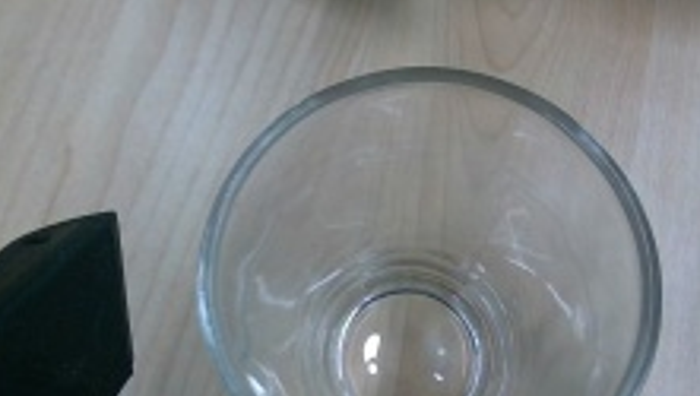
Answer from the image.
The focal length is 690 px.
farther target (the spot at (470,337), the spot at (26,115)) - The spot at (26,115)
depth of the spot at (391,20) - 23.4 cm
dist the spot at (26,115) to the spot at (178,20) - 5.9 cm
